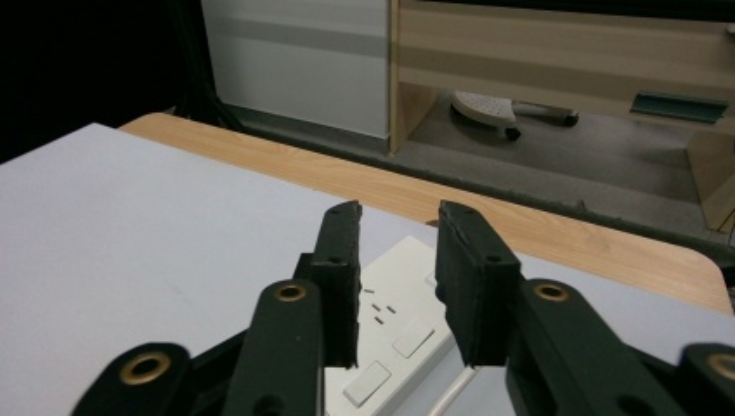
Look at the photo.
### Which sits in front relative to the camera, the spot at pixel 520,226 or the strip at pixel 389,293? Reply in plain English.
The strip at pixel 389,293 is nearer.

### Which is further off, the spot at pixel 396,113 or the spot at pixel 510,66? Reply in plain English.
It would be the spot at pixel 396,113.

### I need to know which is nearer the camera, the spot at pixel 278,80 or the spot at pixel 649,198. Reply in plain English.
The spot at pixel 649,198, by the look of it.

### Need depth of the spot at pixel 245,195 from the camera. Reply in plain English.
42 centimeters or so.

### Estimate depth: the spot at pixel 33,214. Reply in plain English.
Estimated at 41 centimeters.

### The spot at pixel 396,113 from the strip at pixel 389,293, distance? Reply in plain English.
128 centimeters

